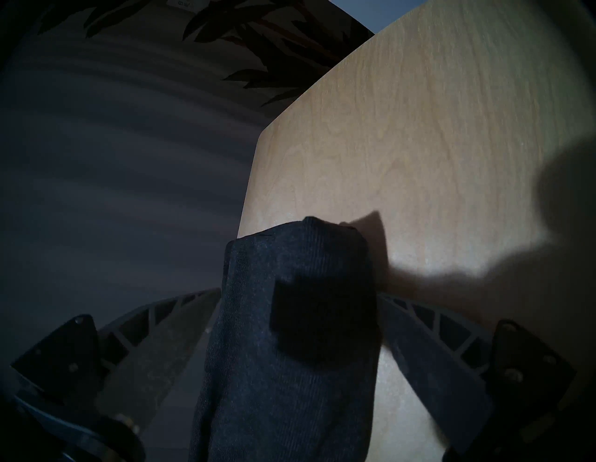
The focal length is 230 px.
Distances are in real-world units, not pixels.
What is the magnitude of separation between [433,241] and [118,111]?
0.959m

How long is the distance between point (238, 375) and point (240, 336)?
0.036m

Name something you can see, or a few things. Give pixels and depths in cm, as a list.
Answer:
- black fabric (290,370): 10.1 cm

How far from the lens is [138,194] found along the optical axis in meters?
0.703

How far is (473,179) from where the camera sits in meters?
0.087

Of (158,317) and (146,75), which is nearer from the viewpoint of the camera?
(158,317)

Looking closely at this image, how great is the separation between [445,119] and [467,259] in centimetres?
7.0

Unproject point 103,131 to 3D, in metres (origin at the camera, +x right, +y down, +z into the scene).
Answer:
(-0.634, -0.326, 0.641)

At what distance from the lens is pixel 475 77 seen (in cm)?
8.9

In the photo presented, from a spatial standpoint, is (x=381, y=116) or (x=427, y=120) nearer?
(x=427, y=120)

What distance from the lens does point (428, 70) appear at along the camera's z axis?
0.113m

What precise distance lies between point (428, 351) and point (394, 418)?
0.056m

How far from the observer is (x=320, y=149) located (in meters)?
0.200

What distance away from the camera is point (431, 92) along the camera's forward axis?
0.364ft

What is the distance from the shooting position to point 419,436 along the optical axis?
79mm

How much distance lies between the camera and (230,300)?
24.5 cm

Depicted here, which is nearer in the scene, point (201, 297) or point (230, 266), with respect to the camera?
point (201, 297)

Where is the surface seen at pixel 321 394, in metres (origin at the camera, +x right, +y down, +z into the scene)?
(0.012, 0.074, 0.094)
